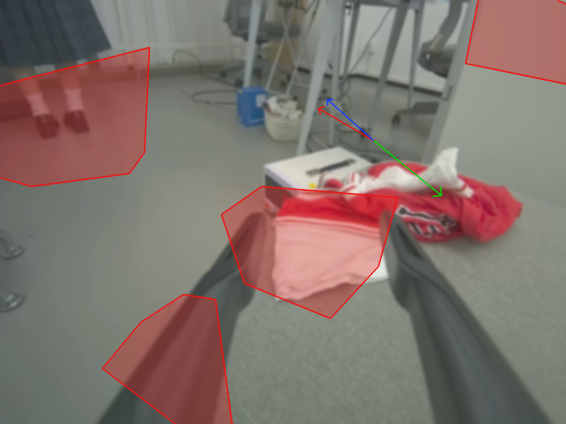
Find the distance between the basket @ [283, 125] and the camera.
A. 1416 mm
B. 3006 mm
A
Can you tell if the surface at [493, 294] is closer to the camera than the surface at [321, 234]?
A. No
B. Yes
B
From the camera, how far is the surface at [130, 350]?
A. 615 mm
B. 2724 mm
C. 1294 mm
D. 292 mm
A
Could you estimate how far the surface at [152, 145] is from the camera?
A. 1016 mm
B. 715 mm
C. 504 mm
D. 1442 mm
D
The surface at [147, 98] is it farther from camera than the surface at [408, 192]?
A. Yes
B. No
A
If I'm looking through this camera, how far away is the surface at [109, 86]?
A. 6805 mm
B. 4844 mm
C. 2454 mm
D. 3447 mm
C
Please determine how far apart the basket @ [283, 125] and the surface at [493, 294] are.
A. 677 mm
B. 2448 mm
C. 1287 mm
C
